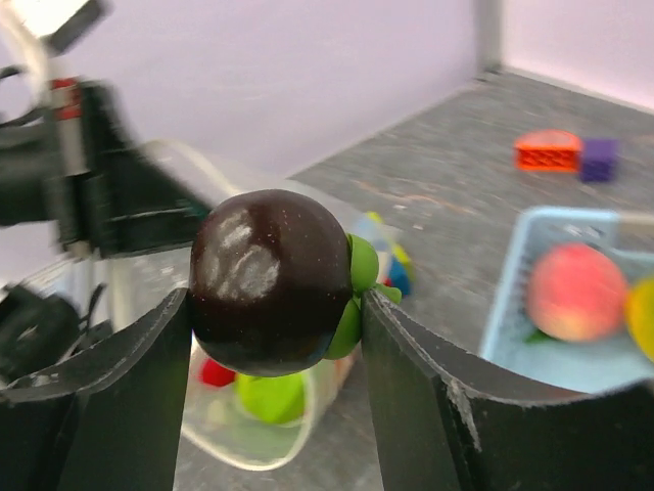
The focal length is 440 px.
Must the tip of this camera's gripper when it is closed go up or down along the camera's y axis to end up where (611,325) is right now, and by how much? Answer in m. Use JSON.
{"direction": "down", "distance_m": 0.042}

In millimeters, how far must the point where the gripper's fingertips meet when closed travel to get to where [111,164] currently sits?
151

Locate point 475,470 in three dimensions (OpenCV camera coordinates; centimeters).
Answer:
(2.1, 3.1, 6.4)

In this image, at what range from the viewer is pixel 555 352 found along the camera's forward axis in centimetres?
37.9

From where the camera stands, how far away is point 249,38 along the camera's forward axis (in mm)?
629

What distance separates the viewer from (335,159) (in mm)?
696

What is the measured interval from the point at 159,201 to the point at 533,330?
0.322 m

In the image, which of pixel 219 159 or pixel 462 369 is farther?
pixel 219 159

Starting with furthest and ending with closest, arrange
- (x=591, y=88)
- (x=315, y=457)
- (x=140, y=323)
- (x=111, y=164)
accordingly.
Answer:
(x=591, y=88) → (x=315, y=457) → (x=111, y=164) → (x=140, y=323)

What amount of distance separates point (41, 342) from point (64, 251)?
205mm

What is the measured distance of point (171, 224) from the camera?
26.2 centimetres

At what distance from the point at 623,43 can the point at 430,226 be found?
13.99 inches

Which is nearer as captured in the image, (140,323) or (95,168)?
(140,323)

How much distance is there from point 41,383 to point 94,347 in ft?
0.072

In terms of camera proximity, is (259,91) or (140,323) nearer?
(140,323)

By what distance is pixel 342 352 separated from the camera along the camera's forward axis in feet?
0.475

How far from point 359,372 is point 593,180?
339 mm

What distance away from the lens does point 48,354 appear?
374mm

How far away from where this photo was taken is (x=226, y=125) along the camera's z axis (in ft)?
2.242

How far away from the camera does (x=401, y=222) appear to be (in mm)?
548

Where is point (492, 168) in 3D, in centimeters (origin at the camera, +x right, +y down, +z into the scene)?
(20.6, -9.7, 58.0)

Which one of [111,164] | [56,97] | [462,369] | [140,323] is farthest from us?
[111,164]

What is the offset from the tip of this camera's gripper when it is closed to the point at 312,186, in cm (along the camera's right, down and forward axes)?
(-0.7, -10.4, 50.8)

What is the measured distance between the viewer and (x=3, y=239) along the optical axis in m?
0.635

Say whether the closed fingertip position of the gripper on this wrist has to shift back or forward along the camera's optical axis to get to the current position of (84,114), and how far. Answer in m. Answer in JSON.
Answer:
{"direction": "forward", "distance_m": 0.070}

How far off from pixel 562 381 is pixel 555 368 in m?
0.011

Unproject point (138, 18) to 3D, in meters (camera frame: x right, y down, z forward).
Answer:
(-0.247, -0.297, 0.555)
